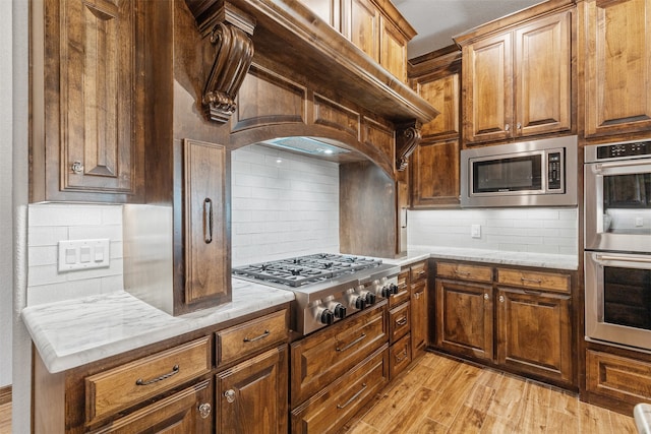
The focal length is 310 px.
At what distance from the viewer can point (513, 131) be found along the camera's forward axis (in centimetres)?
260

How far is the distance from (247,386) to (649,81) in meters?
2.97

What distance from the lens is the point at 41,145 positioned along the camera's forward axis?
1.16m

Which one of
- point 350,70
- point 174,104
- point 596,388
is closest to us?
point 174,104

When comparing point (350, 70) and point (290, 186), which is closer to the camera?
point (350, 70)

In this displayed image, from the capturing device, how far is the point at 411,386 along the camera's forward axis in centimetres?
237

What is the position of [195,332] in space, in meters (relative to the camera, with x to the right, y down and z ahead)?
(-0.48, 0.43, 1.16)

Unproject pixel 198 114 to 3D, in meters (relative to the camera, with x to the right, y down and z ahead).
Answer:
(-0.52, -0.42, 1.28)

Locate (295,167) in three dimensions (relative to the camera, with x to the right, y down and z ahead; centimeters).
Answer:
(-24, -40, 250)

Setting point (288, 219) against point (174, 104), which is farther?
point (288, 219)

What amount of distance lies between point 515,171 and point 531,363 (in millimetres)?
1510

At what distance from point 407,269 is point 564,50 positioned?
80.4 inches

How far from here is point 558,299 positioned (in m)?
2.29

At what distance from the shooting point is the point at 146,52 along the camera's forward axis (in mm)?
1330

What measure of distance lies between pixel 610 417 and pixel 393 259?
169 cm

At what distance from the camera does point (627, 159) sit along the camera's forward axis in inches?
80.0

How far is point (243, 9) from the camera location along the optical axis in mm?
1252

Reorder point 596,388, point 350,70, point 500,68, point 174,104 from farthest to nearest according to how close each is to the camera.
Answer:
point 500,68 → point 596,388 → point 350,70 → point 174,104

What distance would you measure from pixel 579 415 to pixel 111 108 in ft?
10.4

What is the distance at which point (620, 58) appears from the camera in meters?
2.09

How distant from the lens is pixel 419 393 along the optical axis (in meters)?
2.28

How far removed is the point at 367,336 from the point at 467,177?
5.62ft

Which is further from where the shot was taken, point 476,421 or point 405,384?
point 405,384
